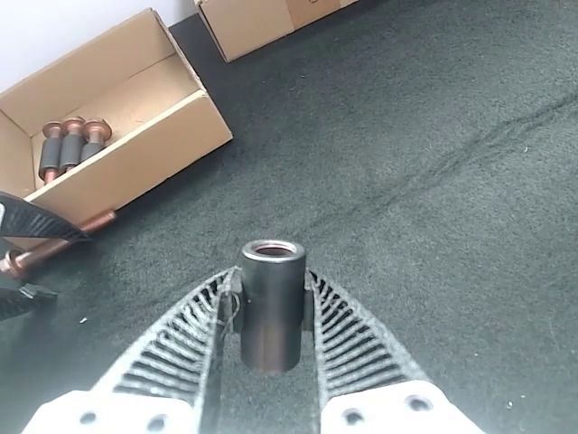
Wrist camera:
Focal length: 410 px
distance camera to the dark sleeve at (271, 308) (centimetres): 12.1
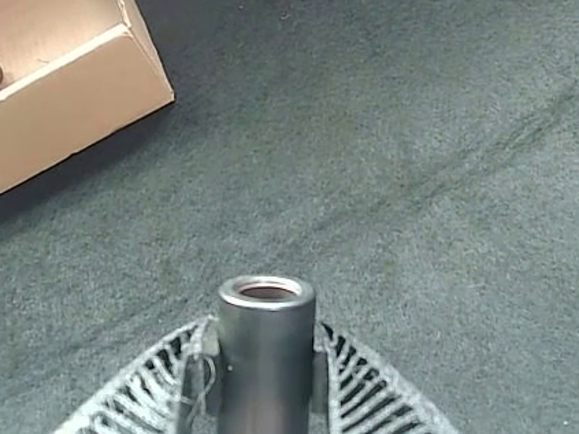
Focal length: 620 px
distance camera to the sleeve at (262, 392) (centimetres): 11.9
